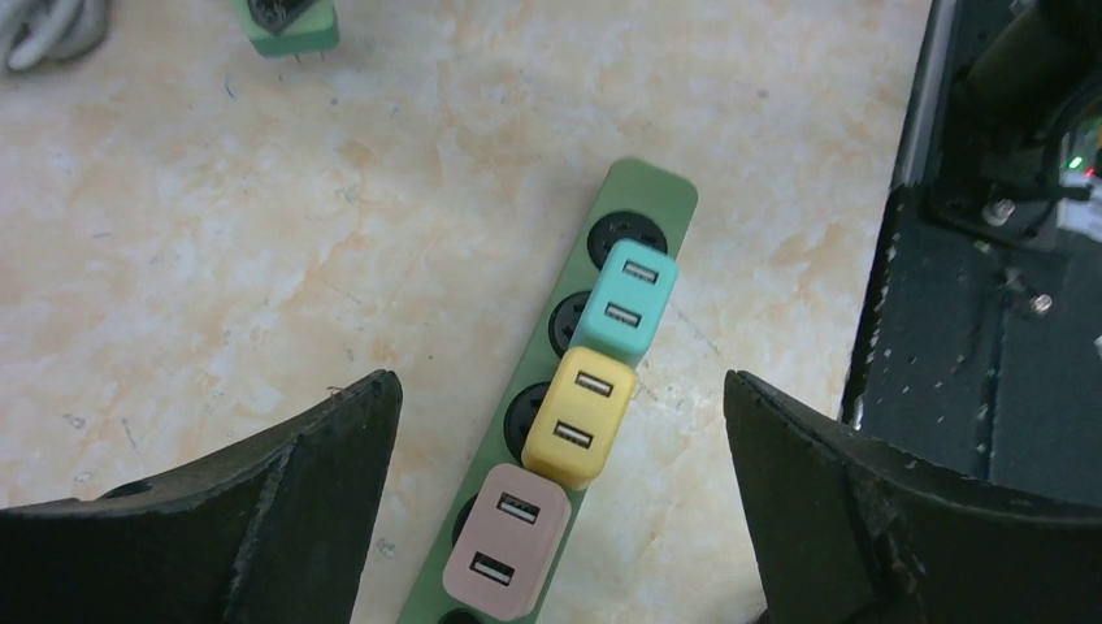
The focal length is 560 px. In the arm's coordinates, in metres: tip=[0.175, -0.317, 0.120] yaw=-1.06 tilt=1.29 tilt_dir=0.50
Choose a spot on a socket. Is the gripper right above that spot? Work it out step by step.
Socket: at (499, 562)
Where the gripper would land: (556, 414)
Error right in the picture ≈ -0.017 m
Error up in the picture ≈ -0.042 m
Picture right, in the arm's axes = (cos(yaw), sin(yaw)) = (cos(-1.06), sin(-1.06)) = (0.489, -0.872)
Picture up, in the arm's axes = (-sin(yaw), cos(yaw)) = (0.872, 0.489)
Move = error right · picture right + error up · picture up = -0.017 · (0.489, -0.872) + (-0.042) · (0.872, 0.489) = (-0.045, -0.006) m
Target = tip + move = (0.175, -0.317) + (-0.045, -0.006) = (0.130, -0.323) m
Length of the move = √((-0.045)² + (-0.006)²) = 0.045 m
Lined up (within 0.02 m)? 0.045 ≥ 0.02, so no
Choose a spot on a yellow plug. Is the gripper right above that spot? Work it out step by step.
Yellow plug: at (568, 445)
Where the gripper would land: (556, 414)
Error right in the picture ≈ 0.004 m
Error up in the picture ≈ -0.009 m
Picture right, in the arm's axes = (cos(yaw), sin(yaw)) = (cos(-1.06), sin(-1.06)) = (0.489, -0.872)
Picture up, in the arm's axes = (-sin(yaw), cos(yaw)) = (0.872, 0.489)
Move = error right · picture right + error up · picture up = 0.004 · (0.489, -0.872) + (-0.009) · (0.872, 0.489) = (-0.006, -0.008) m
Target = tip + move = (0.175, -0.317) + (-0.006, -0.008) = (0.169, -0.325) m
Length of the move = √((-0.006)² + (-0.008)²) = 0.010 m
Lined up (within 0.02 m)? 0.010 < 0.02, so yes
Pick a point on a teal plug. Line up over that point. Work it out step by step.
Teal plug: at (629, 298)
Where the gripper would land: (556, 414)
Error right in the picture ≈ 0.025 m
Error up in the picture ≈ 0.041 m
Picture right, in the arm's axes = (cos(yaw), sin(yaw)) = (cos(-1.06), sin(-1.06)) = (0.489, -0.872)
Picture up, in the arm's axes = (-sin(yaw), cos(yaw)) = (0.872, 0.489)
Move = error right · picture right + error up · picture up = 0.025 · (0.489, -0.872) + 0.041 · (0.872, 0.489) = (0.048, -0.002) m
Target = tip + move = (0.175, -0.317) + (0.048, -0.002) = (0.223, -0.319) m
Length of the move = √(0.048² + (-0.002)²) = 0.048 m
Lined up before the move (within 0.02 m)? 0.048 ≥ 0.02, so no
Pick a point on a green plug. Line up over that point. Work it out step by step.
Green plug: at (311, 35)
Where the gripper would land: (556, 414)
Error right in the picture ≈ -0.117 m
Error up in the picture ≈ 0.186 m
Picture right, in the arm's axes = (cos(yaw), sin(yaw)) = (cos(-1.06), sin(-1.06)) = (0.489, -0.872)
Picture up, in the arm's axes = (-sin(yaw), cos(yaw)) = (0.872, 0.489)
Move = error right · picture right + error up · picture up = -0.117 · (0.489, -0.872) + 0.186 · (0.872, 0.489) = (0.105, 0.193) m
Target = tip + move = (0.175, -0.317) + (0.105, 0.193) = (0.280, -0.124) m
Length of the move = √(0.105² + 0.193²) = 0.220 m
Lined up before the move (within 0.02 m)? 0.220 ≥ 0.02, so no
